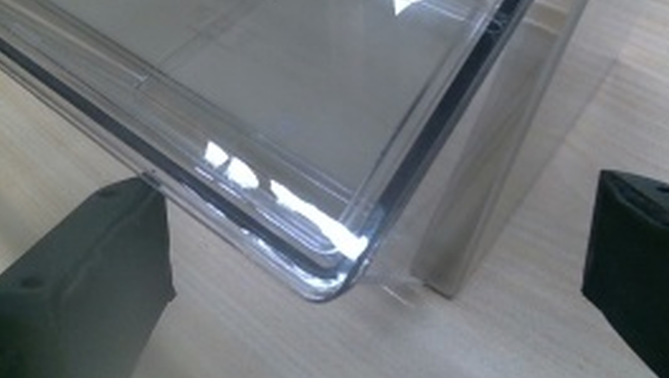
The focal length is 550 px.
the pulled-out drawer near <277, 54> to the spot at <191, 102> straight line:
40 millimeters
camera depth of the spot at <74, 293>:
68 millimeters
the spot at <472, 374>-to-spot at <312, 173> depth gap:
39 millimeters
